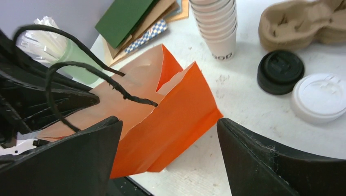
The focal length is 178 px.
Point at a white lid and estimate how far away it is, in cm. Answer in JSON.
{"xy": [319, 98], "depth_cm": 32.7}
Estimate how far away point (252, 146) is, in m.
0.09
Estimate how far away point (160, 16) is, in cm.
60.3
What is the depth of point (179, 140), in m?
0.34
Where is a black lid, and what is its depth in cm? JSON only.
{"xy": [280, 71], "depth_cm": 36.9}
